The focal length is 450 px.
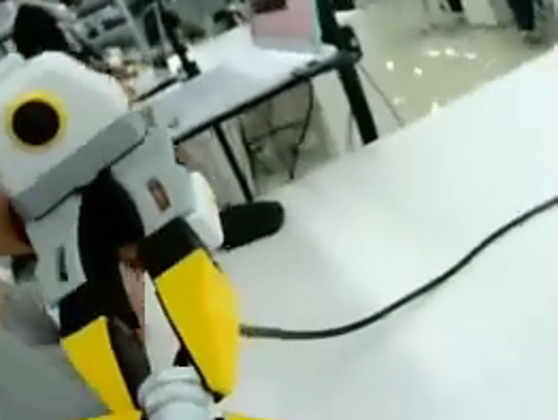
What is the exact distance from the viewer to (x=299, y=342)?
37.4 centimetres

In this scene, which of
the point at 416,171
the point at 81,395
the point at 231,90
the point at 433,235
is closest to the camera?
the point at 81,395

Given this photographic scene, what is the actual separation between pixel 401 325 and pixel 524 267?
0.399 ft

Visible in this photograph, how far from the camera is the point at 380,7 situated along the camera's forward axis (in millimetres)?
4982

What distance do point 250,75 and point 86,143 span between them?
1.659 ft

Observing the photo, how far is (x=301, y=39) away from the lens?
0.62 m

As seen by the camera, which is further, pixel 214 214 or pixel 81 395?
pixel 81 395

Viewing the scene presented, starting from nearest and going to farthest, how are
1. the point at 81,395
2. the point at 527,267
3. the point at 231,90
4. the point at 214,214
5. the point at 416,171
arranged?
the point at 214,214, the point at 81,395, the point at 527,267, the point at 416,171, the point at 231,90

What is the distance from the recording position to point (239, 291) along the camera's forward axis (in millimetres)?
465

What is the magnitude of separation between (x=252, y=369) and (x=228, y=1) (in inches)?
202.69

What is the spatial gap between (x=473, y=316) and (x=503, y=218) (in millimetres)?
131

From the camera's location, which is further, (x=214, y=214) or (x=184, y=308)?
(x=214, y=214)

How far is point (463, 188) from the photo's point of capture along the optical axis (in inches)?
19.03

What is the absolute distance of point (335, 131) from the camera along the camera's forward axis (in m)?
2.08

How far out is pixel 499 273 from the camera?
14.00 inches

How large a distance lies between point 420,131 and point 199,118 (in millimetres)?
323

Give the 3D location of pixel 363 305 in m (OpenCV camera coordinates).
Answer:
(0.076, 0.082, 0.386)

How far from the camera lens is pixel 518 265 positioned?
0.35 meters

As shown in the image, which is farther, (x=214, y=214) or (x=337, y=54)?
(x=337, y=54)

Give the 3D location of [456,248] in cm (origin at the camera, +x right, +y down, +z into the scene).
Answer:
(17.0, 3.6, 40.5)

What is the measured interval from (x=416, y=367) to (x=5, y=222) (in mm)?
315

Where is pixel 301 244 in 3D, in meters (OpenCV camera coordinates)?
(0.026, 0.038, 0.505)

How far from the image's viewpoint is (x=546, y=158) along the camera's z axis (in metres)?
0.46
